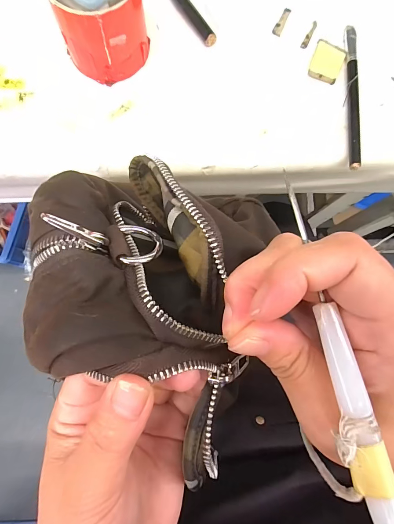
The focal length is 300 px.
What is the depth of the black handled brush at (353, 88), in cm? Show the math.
Edges: (351, 26), (355, 169)
Real size across the view ~ 14.0 cm
Apparent size = sqrt((355 - 351)**2 + (169 - 26)**2) = 143 px
Distance = focal length * real size / apparent size = 300 * 14.0 / 143 = 29.4 cm
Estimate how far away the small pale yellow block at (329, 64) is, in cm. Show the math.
Edges: (334, 45), (319, 80)
Real size across the view ~ 3.9 cm
Apparent size = sqrt((334 - 319)**2 + (80 - 45)**2) = 38 px
Distance = focal length * real size / apparent size = 300 * 3.9 / 38 = 30.8 cm
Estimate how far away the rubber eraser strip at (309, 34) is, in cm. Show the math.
Edges: (316, 21), (301, 48)
Real size across the view ~ 3.2 cm
Apparent size = sqrt((316 - 301)**2 + (48 - 21)**2) = 31 px
Distance = focal length * real size / apparent size = 300 * 3.2 / 31 = 31.0 cm
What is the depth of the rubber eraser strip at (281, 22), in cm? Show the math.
Edges: (287, 8), (275, 36)
Real size across the view ~ 3.1 cm
Apparent size = sqrt((287 - 275)**2 + (36 - 8)**2) = 30 px
Distance = focal length * real size / apparent size = 300 * 3.1 / 30 = 31.0 cm
